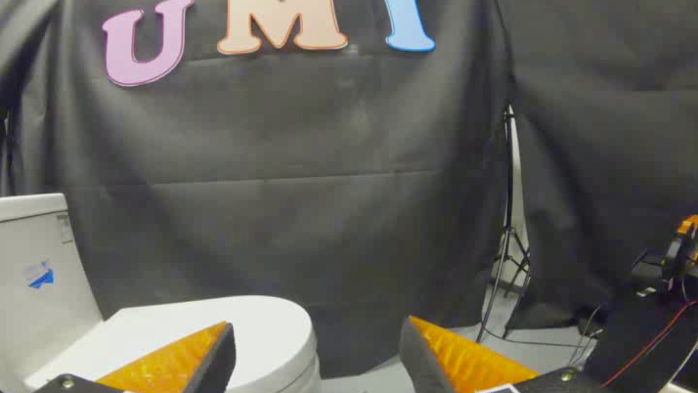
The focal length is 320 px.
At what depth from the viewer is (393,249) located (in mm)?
865

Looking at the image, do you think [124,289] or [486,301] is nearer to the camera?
[124,289]

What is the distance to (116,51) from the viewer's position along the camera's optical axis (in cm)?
70.1

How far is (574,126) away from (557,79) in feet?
0.579

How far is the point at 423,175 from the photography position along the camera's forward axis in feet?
2.824

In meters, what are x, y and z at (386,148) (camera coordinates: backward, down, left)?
(-0.845, -0.148, -0.102)

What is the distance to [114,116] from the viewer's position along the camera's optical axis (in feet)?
2.352

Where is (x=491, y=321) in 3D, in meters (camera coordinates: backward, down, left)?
(-1.031, 0.523, -0.543)

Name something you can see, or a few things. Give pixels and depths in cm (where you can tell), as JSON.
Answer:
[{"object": "lid", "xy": [262, 339]}, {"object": "light stand", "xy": [509, 232], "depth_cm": 99.6}]

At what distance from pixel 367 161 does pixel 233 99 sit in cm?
40.8

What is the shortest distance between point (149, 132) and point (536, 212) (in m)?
1.198

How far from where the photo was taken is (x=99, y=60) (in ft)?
2.264

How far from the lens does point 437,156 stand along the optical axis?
0.861 metres

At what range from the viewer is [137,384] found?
69 mm

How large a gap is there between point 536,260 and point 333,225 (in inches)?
27.62

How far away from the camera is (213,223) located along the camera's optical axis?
785 millimetres

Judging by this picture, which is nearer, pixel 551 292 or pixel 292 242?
pixel 292 242

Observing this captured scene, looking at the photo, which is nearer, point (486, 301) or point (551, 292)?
point (551, 292)
